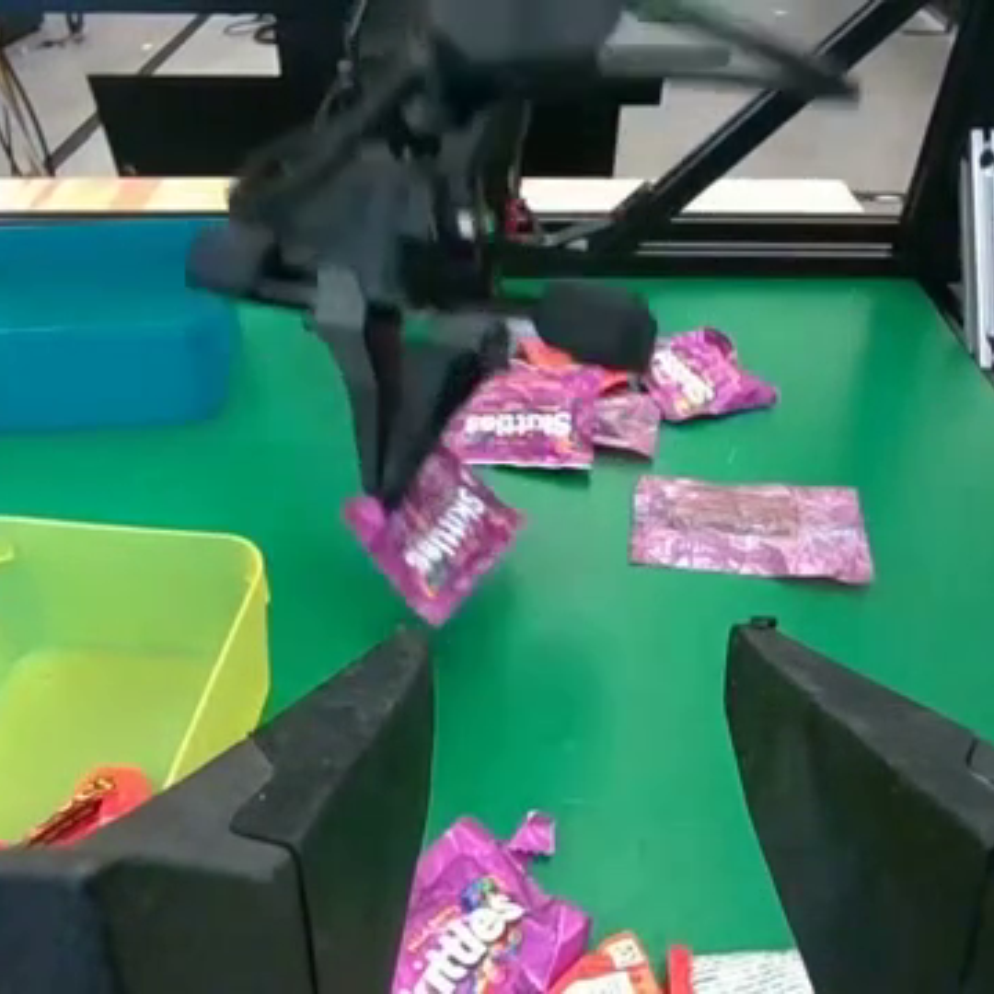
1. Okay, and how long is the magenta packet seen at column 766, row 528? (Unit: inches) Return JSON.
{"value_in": 4.4}
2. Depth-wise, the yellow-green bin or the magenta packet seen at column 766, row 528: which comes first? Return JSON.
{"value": "yellow-green bin"}
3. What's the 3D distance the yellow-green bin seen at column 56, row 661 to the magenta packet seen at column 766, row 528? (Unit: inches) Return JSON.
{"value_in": 12.7}
